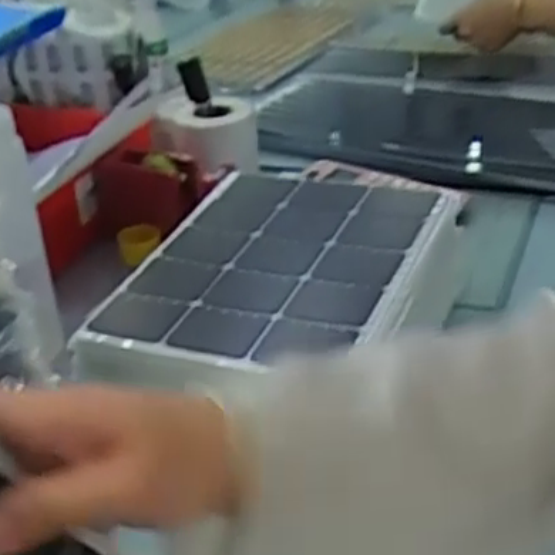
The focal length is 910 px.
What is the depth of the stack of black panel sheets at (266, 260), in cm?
67.2
